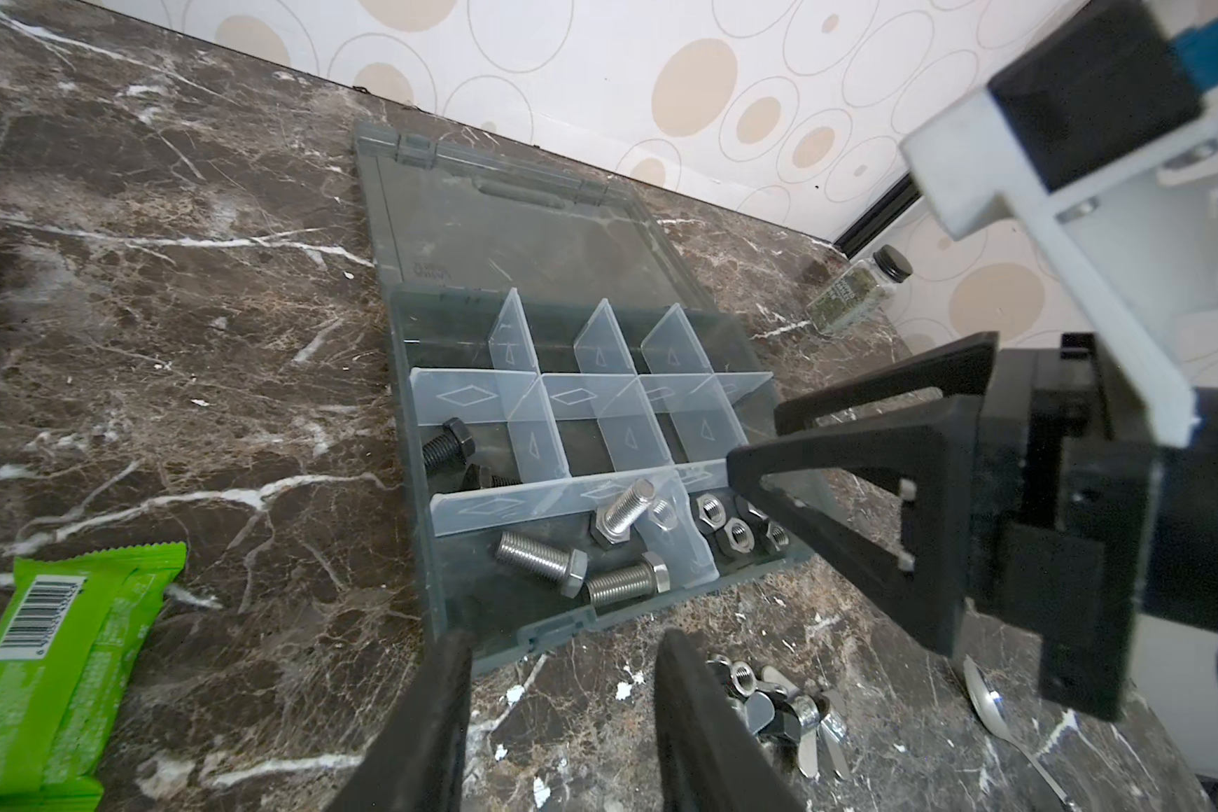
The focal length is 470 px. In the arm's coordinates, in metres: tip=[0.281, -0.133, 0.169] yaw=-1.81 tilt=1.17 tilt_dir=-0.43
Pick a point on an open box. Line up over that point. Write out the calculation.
Open box: at (550, 631)
Spot straight below the gripper: (407, 730)
Offset right in the picture: about 0.049 m
Offset up in the picture: about 0.032 m
Picture right, in the arm's axes = (cos(yaw), sin(yaw)) = (cos(-1.81), sin(-1.81)) = (-0.237, -0.972)
Picture up, in the arm's axes = (-sin(yaw), cos(yaw)) = (0.972, -0.237)
Move = offset right * picture right + offset up * picture up = 0.049 * (-0.237, -0.972) + 0.032 * (0.972, -0.237) = (0.019, -0.055) m
Goal = tip + move = (0.281, -0.133) + (0.019, -0.055) = (0.300, -0.188) m
Length of the move = sqrt(0.019^2 + (-0.055)^2) = 0.058 m
Lined up before the move (within 0.02 m)? 0.058 >= 0.02, so no
